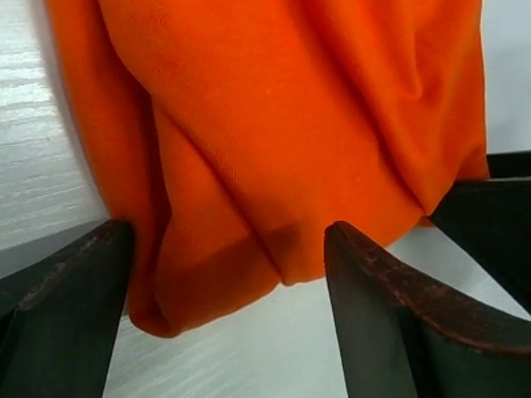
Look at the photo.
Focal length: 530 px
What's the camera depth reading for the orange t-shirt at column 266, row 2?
15.2 cm.
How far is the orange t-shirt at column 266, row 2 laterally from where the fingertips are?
1.3 cm to the right.
